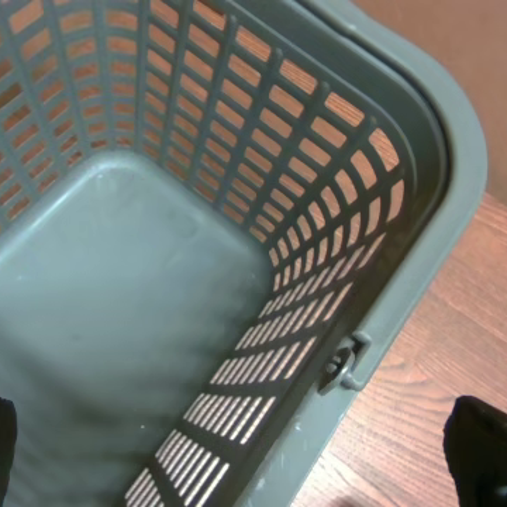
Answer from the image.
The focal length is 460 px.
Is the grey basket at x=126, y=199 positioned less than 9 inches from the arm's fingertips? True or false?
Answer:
false
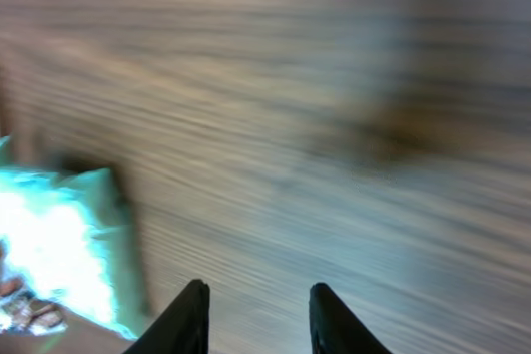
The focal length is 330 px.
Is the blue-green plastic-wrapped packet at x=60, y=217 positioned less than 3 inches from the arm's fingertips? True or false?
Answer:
false
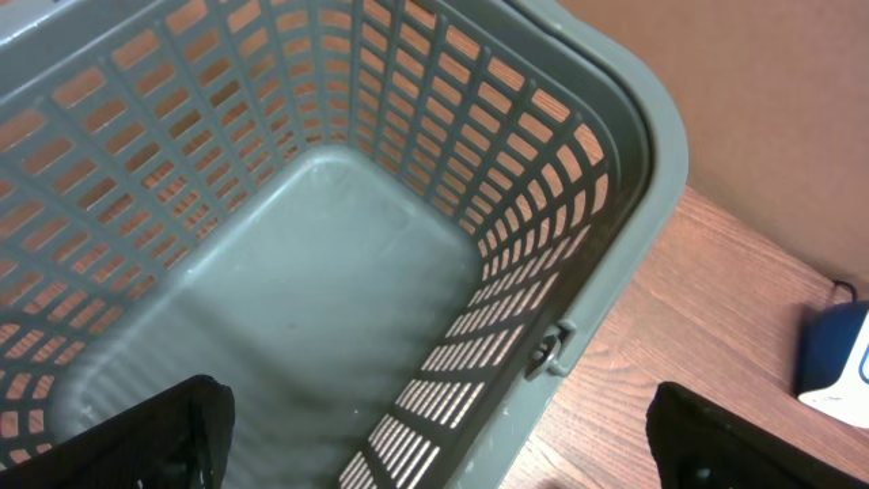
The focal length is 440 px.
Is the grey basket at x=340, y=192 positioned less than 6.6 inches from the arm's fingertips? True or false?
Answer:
false
